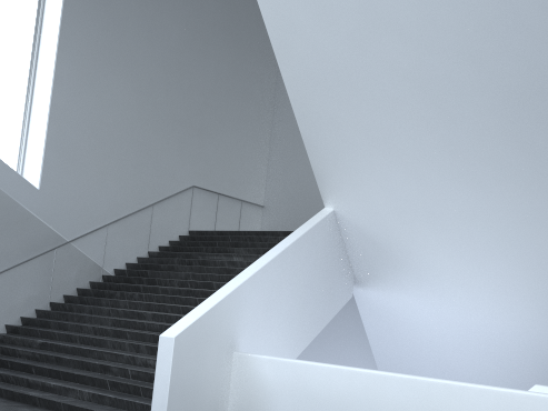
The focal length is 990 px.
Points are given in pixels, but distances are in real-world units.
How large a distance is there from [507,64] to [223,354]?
5.55 meters

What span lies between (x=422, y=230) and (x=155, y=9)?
969 centimetres

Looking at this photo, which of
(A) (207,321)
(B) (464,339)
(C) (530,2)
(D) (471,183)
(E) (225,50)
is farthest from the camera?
(E) (225,50)

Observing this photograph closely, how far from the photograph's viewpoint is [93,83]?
2100cm

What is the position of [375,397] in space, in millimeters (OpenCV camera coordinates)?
(1255, 2378, 12159)

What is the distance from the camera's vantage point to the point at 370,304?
64.9ft

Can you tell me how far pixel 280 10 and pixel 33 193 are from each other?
7.42 metres

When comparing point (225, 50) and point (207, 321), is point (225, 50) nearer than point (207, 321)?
No

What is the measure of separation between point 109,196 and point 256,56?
23.0 feet

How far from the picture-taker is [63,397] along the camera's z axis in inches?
577

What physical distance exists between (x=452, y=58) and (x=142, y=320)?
8.03 m

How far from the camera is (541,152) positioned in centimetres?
1260

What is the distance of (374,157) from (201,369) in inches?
181

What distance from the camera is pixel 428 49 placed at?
12.8 metres

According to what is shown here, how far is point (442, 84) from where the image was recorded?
13.1 m

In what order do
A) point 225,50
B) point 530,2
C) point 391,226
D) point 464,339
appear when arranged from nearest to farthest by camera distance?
1. point 530,2
2. point 391,226
3. point 464,339
4. point 225,50

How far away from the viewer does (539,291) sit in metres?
14.9

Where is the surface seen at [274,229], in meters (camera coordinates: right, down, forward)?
(0.00, 0.65, 26.66)

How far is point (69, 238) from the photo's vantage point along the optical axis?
2048 centimetres

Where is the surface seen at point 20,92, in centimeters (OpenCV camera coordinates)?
(-510, -227, 2002)

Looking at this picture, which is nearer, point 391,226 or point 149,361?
point 149,361

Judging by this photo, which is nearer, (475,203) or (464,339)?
(475,203)

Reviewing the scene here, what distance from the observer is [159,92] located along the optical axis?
23.0 metres
